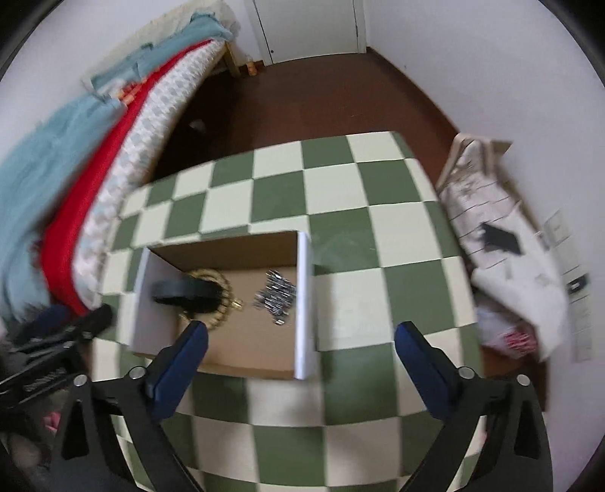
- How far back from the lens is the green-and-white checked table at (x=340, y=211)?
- approximately 274 mm
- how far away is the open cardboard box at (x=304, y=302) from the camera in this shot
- approximately 167 mm
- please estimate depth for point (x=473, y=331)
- approximately 190 mm
